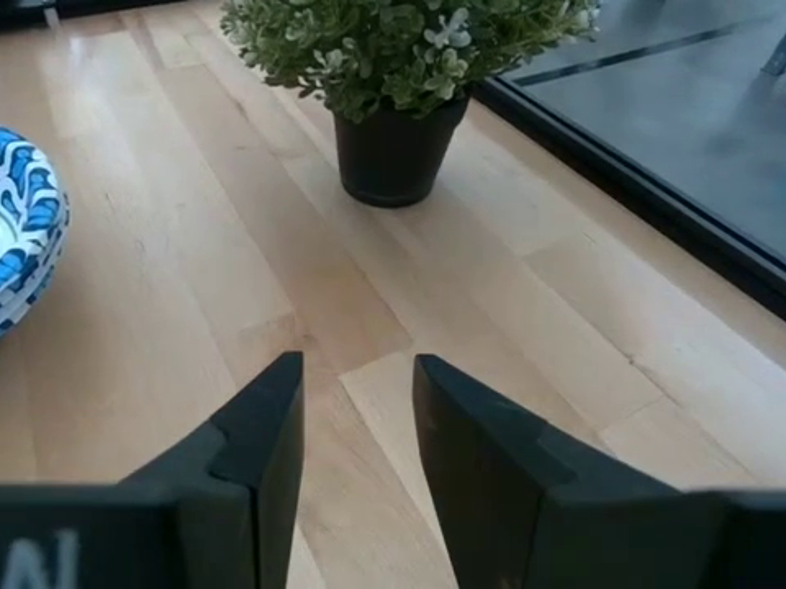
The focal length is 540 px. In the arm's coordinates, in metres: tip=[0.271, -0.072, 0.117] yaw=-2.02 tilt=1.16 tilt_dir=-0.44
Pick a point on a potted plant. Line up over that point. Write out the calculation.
Potted plant: at (388, 58)
Where the gripper would land: (347, 588)
Offset right in the picture ≈ 0.022 m
Offset up in the picture ≈ 0.187 m
Picture right, in the arm's axes = (cos(yaw), sin(yaw)) = (cos(-2.02), sin(-2.02)) = (-0.434, -0.901)
Picture up, in the arm's axes = (-sin(yaw), cos(yaw)) = (0.901, -0.434)
Move = offset right × picture right + offset up × picture up = 0.022 × (-0.434, -0.901) + 0.187 × (0.901, -0.434) = (0.159, -0.101) m
New position = tip + move = (0.271, -0.072) + (0.159, -0.101) = (0.430, -0.173) m
Distance to move = √(0.159² + (-0.101)²) = 0.188 m
Lined up already (within 0.02 m)? 0.188 ≥ 0.02, so no
